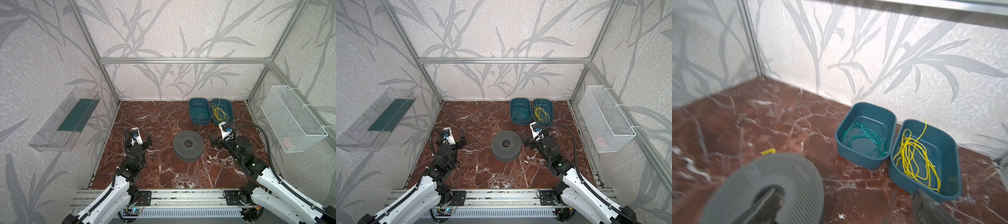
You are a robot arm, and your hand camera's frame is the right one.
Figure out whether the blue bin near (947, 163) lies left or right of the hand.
Right.
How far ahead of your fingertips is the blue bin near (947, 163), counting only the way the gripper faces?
About 232 mm.
